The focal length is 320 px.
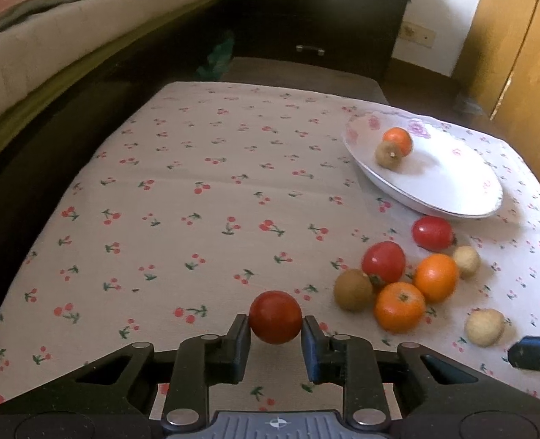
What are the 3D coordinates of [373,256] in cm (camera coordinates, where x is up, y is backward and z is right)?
(-2.4, -20.2, 6.9)

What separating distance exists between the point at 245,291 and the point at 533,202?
0.41 meters

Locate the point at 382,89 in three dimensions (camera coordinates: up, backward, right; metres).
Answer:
(0.560, -1.202, 0.469)

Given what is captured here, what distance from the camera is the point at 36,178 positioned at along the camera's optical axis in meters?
0.21

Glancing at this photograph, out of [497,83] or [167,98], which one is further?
[497,83]

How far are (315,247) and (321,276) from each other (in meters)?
0.03

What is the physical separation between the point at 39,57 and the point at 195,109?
204 millimetres

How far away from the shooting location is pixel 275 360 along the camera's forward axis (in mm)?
166

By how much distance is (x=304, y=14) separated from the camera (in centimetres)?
86.1

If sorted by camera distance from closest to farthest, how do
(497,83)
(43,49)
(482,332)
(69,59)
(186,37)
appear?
(482,332), (43,49), (69,59), (186,37), (497,83)

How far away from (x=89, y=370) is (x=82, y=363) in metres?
0.10

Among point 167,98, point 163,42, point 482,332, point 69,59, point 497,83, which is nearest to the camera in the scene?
point 482,332

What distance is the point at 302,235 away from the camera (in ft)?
0.78

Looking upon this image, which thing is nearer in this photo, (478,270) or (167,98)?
(478,270)

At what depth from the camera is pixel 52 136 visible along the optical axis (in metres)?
0.23

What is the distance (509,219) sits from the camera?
0.29 metres

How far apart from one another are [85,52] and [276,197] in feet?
0.86

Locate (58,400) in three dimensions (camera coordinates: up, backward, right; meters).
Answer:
(-0.041, -0.053, -0.051)

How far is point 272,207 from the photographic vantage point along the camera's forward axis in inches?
9.96

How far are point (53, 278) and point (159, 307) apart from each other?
82 mm

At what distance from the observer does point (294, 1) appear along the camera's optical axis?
831 mm

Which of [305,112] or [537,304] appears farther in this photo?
[305,112]

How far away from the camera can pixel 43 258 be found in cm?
18.6
